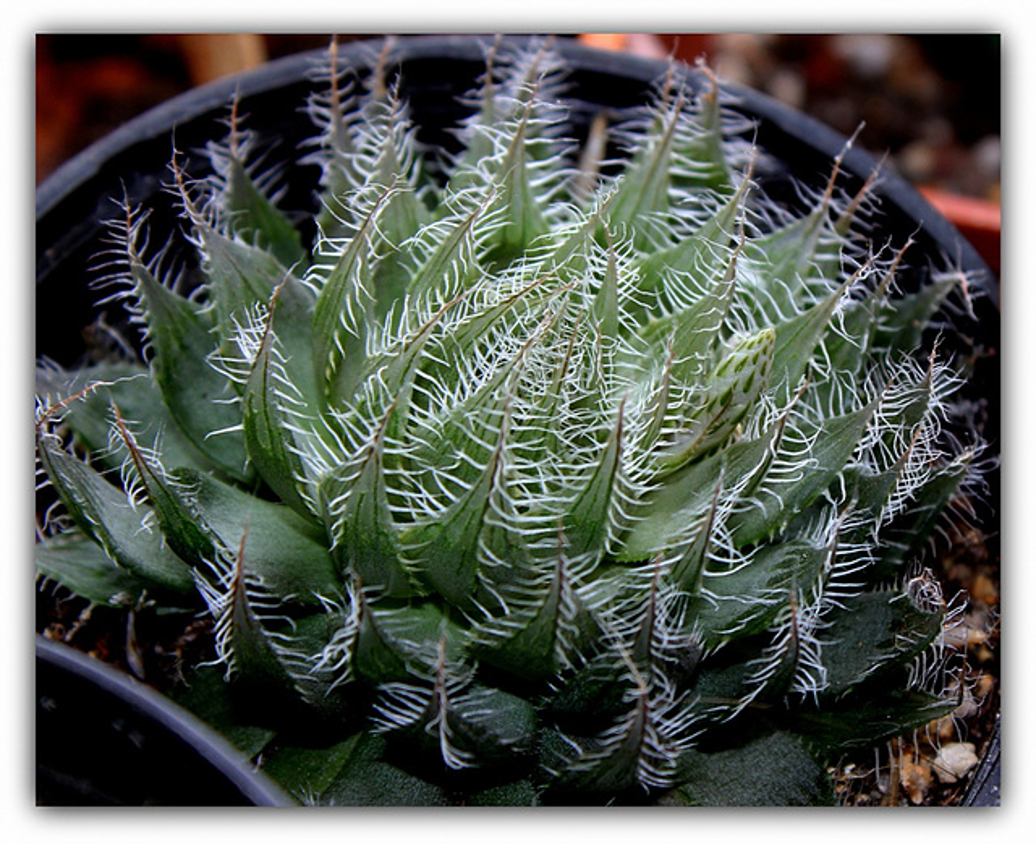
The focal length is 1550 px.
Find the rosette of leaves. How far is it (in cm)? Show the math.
Position in the image: (523, 457)
Edge pixels: (44, 386), (938, 522)
Size in the image = √((938 - 44)² + (522 - 386)²) = 904 px
True size ≈ 7.1 cm
Depth = focal length × true size / size in the image = 1550 × 7.1 / 904 = 12.2 cm
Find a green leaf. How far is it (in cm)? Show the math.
Position in the image: (191, 375)
Edge pixels: (131, 255), (238, 480)
Size in the image = √((238 - 131)² + (480 - 255)²) = 249 px
True size ≈ 2.1 cm
Depth = focal length × true size / size in the image = 1550 × 2.1 / 249 = 13.1 cm
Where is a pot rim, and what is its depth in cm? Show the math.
Position in the image: (476, 54)
Edge pixels: (62, 164), (962, 235)
Size in the image = √((962 - 62)² + (235 - 164)²) = 903 px
True size ≈ 8.9 cm
Depth = focal length × true size / size in the image = 1550 × 8.9 / 903 = 15.3 cm
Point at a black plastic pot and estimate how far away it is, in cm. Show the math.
Position in the image: (437, 114)
Edge pixels: (55, 172), (988, 269)
Size in the image = √((988 - 55)² + (269 - 172)²) = 938 px
True size ≈ 9.2 cm
Depth = focal length × true size / size in the image = 1550 × 9.2 / 938 = 15.2 cm
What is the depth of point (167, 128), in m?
0.150
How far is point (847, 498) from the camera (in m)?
0.125
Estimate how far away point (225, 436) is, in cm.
12.9
